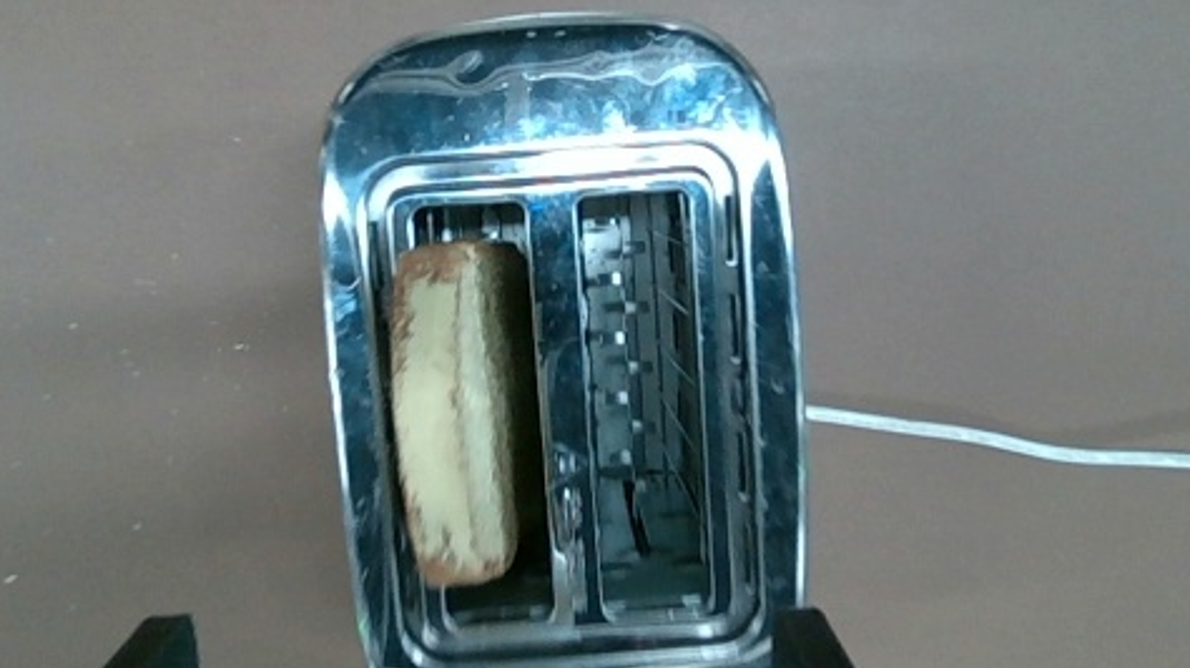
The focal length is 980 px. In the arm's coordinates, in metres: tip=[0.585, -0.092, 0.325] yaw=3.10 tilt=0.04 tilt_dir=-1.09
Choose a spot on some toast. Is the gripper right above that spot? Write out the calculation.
Toast: at (463, 413)
Going straight down, the gripper lands at: (524, 417)
Error right in the image ~ -0.016 m
Error up in the image ~ 0.012 m
Image right, in the arm's axes = (cos(yaw), sin(yaw)) = (cos(3.10), sin(3.10)) = (-0.999, 0.042)
Image up, in the arm's axes = (-sin(yaw), cos(yaw)) = (-0.042, -0.999)
Move = error right * image right + error up * image up = -0.016 * (-0.999, 0.042) + 0.012 * (-0.042, -0.999) = (0.015, -0.013) m
Target = tip + move = (0.585, -0.092) + (0.015, -0.013) = (0.600, -0.105) m
Distance to move = sqrt(0.015**2 + (-0.013)**2) = 0.01985 m
Lined up (within 0.02 m)? 0.01985 < 0.02, so yes
